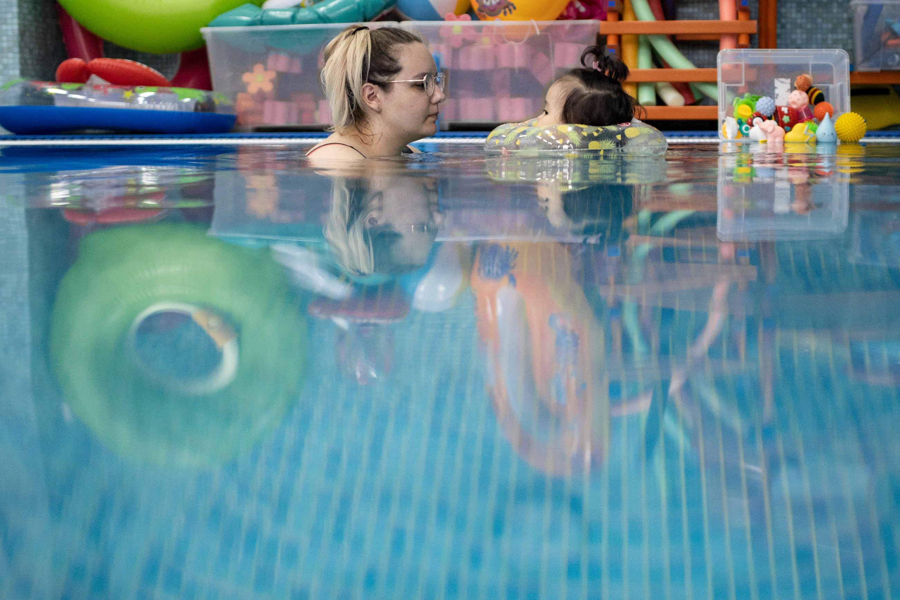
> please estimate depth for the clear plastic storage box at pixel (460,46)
4.23 m
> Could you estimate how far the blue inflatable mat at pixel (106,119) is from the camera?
4.01 m
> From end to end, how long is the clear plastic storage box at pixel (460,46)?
1.17 m
